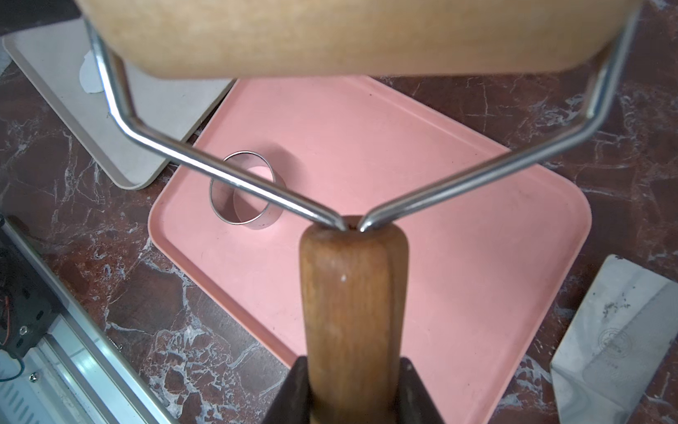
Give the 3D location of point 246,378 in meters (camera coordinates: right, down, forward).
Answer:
(-0.091, 0.153, 0.280)

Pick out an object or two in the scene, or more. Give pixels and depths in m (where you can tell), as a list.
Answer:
- clear ring cutter [253,209]
- rolling pin [350,17]: 0.043 m
- metal scraper [620,336]: 0.213 m

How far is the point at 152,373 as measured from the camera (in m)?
0.30

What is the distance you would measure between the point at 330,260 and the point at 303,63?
40mm

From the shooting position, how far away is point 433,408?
0.07 metres

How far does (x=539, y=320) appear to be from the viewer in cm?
22.3

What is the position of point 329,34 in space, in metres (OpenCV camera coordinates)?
(-0.001, -0.027, 0.045)

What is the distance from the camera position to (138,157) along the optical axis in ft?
1.16

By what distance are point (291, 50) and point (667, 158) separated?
0.35m

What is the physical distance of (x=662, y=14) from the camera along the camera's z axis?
254 millimetres

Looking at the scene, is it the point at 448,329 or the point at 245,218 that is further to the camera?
the point at 245,218

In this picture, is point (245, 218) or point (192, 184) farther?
point (192, 184)

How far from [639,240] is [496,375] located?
0.17m

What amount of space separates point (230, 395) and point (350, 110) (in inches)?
11.76

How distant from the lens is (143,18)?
46 millimetres

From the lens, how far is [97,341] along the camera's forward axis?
0.32 metres

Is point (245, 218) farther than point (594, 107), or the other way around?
point (245, 218)

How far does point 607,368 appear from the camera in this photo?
214 millimetres
